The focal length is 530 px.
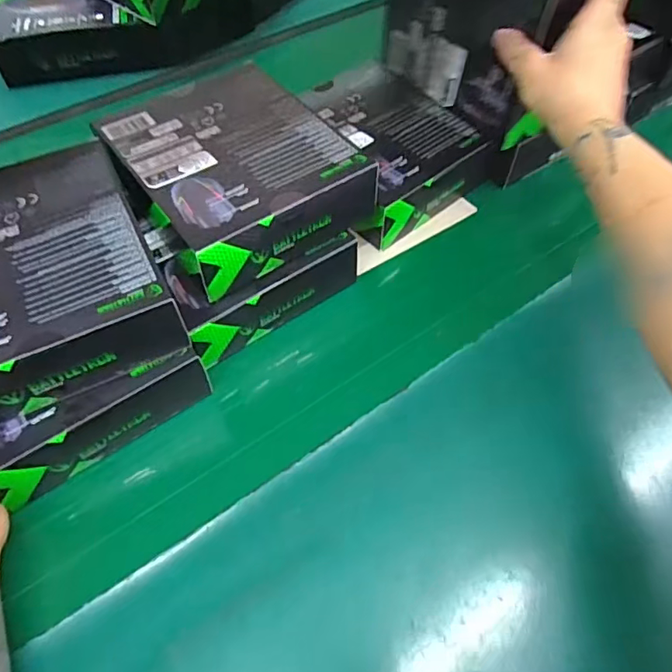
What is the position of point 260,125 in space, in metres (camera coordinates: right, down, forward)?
(-0.061, -0.170, 0.432)

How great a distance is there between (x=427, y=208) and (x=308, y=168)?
0.491 ft

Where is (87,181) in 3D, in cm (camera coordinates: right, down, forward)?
(-18.4, -11.4, 39.5)

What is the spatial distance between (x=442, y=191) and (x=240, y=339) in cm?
24.0

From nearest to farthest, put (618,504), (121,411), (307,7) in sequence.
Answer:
(121,411) < (618,504) < (307,7)

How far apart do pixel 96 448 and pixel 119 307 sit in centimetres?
10.6

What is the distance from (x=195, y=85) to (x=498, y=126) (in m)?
0.270

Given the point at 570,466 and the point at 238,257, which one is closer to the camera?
the point at 238,257

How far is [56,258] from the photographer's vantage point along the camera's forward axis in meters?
0.355

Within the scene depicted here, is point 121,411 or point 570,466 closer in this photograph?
point 121,411

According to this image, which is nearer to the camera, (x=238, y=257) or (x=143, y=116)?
(x=238, y=257)

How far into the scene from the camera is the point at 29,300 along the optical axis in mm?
336

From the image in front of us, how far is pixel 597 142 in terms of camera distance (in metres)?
0.370

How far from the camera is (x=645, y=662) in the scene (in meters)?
0.377

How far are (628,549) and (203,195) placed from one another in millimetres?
409

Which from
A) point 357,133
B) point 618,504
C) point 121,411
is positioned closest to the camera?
point 121,411

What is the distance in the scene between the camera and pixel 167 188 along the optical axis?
393mm

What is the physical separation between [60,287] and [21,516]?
15.6cm

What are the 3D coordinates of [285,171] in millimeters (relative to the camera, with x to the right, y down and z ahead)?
(-38, -123, 401)

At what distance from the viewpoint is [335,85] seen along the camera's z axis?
0.550 metres

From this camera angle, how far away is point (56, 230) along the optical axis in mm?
370

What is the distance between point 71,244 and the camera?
36.1 cm

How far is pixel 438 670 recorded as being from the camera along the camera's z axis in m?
0.427
